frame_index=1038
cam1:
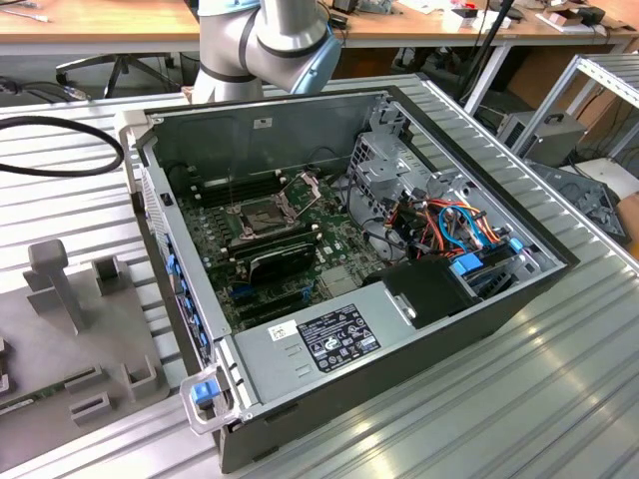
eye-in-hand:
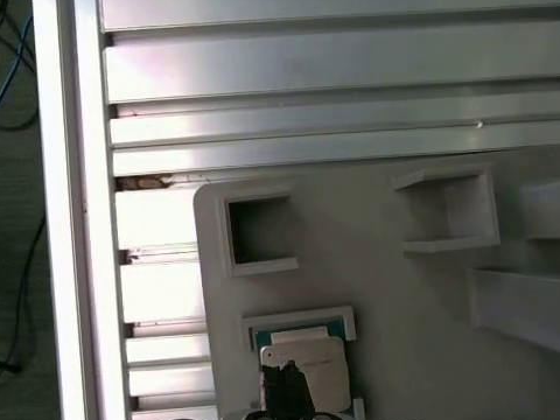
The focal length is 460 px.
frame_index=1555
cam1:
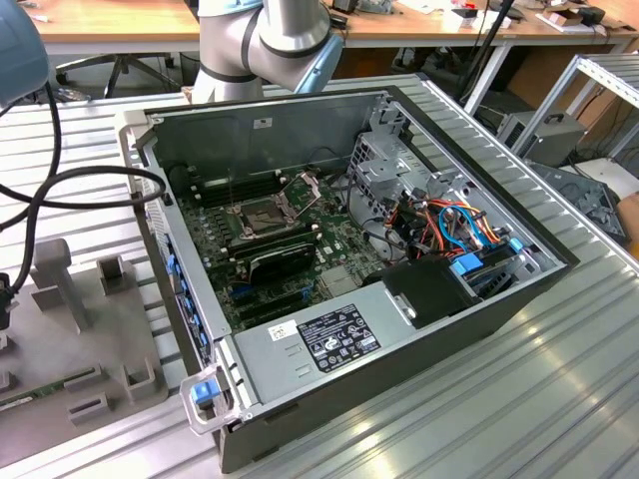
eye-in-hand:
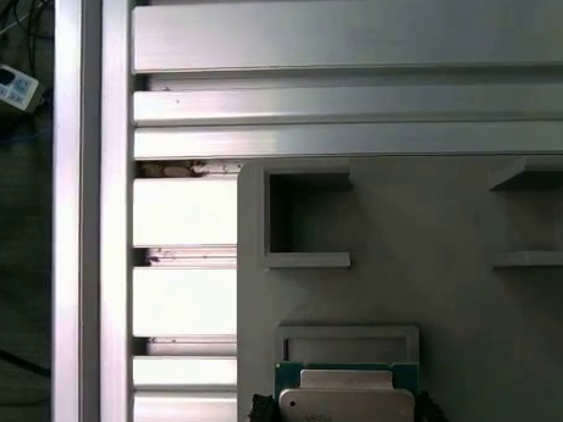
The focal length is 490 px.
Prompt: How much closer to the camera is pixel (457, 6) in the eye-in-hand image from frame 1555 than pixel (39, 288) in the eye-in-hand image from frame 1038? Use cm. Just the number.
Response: 82.3

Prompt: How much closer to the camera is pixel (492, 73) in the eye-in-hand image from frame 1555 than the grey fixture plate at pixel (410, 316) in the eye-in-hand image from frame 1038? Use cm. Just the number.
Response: 3.5

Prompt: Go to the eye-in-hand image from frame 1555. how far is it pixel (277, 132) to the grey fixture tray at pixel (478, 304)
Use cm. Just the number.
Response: 11.5

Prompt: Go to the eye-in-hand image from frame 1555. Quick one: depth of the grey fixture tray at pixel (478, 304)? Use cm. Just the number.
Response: 19.4

